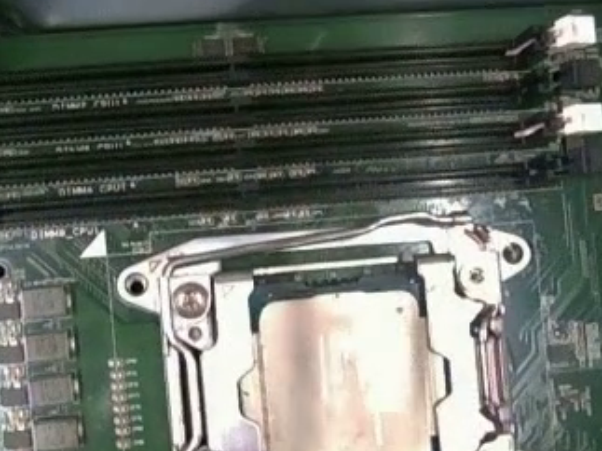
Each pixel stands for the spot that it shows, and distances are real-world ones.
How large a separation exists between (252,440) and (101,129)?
0.08m

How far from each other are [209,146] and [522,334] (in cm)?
9.3

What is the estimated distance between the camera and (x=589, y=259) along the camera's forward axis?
20.0 cm

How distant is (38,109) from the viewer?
17.5cm

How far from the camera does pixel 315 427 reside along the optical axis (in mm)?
173

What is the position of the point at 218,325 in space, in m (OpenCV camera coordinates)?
(-0.020, 0.024, 0.173)

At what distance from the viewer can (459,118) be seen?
0.640ft

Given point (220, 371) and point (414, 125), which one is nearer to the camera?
point (220, 371)

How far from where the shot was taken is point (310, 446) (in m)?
0.17

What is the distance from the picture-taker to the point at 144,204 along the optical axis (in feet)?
0.58

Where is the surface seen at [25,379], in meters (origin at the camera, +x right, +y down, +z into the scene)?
(-0.066, 0.037, 0.168)

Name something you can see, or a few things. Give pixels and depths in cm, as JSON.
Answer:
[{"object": "cpu", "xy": [347, 390], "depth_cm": 17.5}, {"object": "dark metal-framed socket", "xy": [181, 407], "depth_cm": 17.1}, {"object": "green motherboard", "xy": [69, 351], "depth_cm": 16.7}]

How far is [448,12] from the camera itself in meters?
0.20

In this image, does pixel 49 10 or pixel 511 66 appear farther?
pixel 511 66

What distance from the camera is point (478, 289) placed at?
0.614 feet

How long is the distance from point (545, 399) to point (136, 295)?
107 mm

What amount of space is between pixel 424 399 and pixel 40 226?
0.334 feet

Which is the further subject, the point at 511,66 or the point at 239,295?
the point at 511,66
